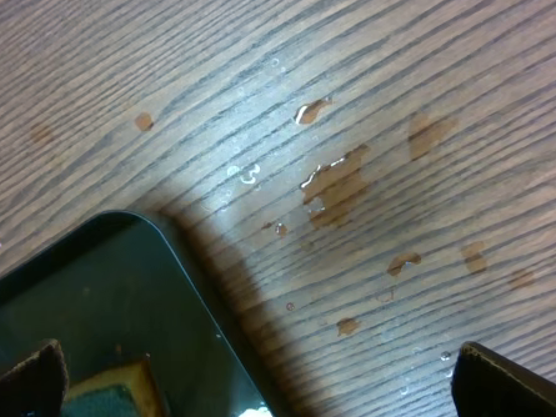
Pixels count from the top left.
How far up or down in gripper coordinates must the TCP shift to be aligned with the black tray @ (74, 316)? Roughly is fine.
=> The gripper should go 8 centimetres down.
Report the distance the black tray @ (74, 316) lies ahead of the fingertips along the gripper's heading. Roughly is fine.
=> 12 centimetres in the pointing direction.
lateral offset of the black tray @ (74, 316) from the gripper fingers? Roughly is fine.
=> My estimate is 11 centimetres left.
